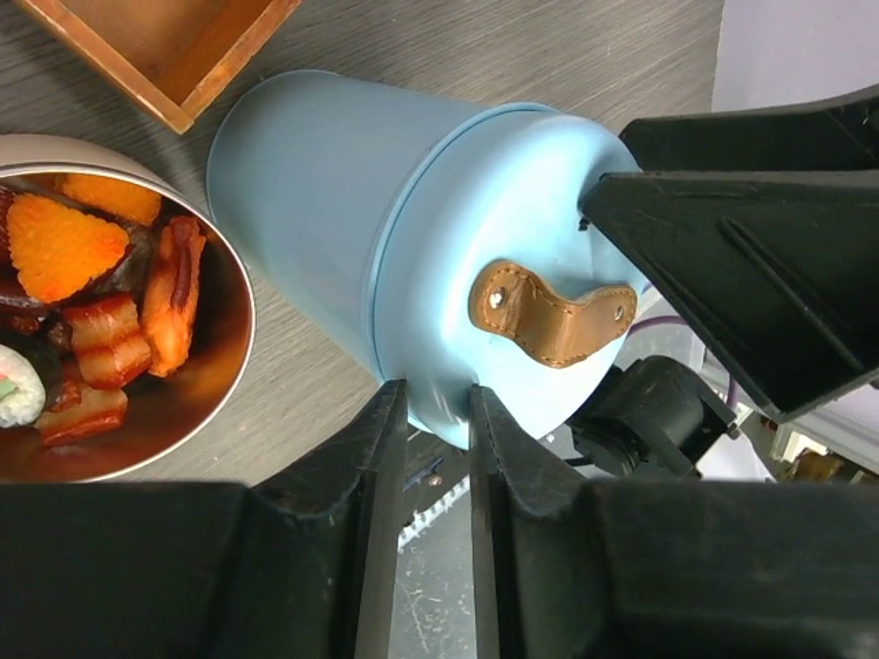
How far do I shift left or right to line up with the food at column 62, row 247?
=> It's 12.3 cm left.
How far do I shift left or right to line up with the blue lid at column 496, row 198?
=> It's 1.6 cm right.
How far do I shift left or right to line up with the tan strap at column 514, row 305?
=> It's 2.3 cm right.
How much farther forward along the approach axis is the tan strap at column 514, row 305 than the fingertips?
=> Roughly 1.9 cm ahead of the tips.
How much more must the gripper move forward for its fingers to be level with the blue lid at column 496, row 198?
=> About 3.0 cm.
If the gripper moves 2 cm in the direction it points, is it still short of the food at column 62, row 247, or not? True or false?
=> true
